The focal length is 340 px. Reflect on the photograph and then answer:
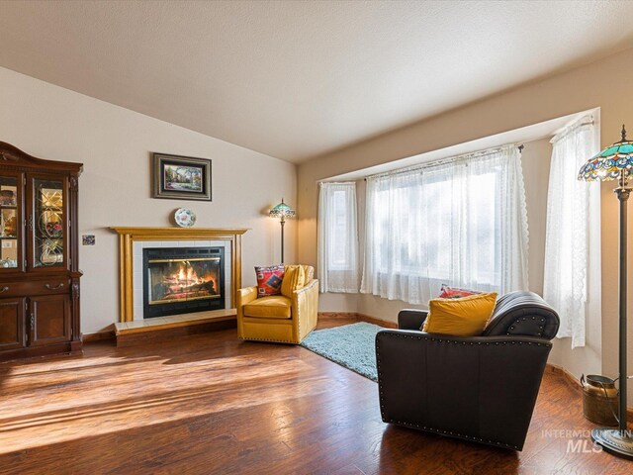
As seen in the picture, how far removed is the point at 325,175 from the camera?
5.33 metres

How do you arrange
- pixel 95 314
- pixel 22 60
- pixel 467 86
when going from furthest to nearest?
1. pixel 95 314
2. pixel 22 60
3. pixel 467 86

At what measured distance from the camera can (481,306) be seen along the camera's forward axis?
2.12 m

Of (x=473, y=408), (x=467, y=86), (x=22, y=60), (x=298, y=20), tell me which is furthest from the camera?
(x=22, y=60)

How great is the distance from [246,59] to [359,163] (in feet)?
7.13

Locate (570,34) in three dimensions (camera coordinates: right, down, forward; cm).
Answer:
(166, -133, 225)

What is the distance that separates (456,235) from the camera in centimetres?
389

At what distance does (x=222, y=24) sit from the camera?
2570 millimetres

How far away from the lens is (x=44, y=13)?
2.74m

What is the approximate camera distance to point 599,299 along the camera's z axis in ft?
8.34

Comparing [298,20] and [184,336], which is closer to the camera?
[298,20]

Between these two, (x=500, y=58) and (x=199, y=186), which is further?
(x=199, y=186)

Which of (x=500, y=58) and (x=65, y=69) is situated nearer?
(x=500, y=58)

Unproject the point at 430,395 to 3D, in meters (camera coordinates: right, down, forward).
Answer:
(0.70, 0.97, 2.12)

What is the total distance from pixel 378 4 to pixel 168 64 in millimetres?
2051

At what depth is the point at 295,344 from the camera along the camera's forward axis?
13.2 feet

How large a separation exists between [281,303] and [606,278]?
3.00 meters

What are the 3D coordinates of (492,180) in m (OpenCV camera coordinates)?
(1.83, -0.59, 3.59)

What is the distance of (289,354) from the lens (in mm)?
3719

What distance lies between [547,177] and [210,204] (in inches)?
164

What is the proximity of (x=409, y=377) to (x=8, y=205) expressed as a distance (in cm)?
414

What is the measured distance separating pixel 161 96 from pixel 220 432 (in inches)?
139

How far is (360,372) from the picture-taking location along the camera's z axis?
10.4ft
